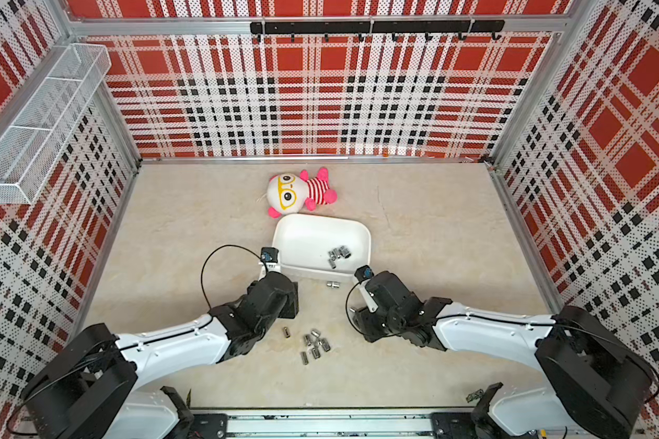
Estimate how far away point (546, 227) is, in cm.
104.2
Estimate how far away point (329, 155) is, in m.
1.284
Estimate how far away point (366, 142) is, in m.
1.272
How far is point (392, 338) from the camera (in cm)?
87.7
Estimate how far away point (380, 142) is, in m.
1.272
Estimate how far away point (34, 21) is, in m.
0.823
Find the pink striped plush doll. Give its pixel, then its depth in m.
(287, 193), 1.053 m
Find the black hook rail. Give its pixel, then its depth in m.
(290, 28), 0.898 m
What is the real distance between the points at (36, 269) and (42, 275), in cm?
2.3
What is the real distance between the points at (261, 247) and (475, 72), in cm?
76.1
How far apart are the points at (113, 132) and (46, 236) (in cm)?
39.7
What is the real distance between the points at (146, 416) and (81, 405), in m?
0.167
